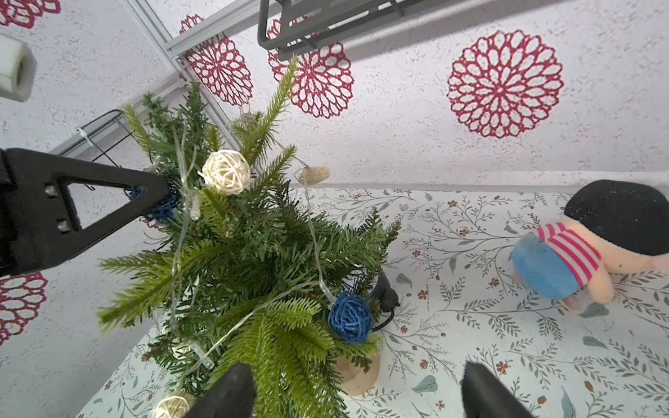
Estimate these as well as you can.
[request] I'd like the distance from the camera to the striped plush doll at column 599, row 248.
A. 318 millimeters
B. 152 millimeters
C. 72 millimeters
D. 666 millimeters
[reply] A
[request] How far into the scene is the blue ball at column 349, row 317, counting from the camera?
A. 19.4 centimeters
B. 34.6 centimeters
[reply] A
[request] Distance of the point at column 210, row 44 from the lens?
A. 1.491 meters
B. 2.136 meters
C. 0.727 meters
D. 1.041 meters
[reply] C
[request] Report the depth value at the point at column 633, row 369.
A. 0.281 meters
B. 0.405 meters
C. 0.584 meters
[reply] A
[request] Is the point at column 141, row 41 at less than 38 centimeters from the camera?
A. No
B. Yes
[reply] A
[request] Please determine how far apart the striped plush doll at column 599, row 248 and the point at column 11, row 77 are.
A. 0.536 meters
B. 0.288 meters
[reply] A
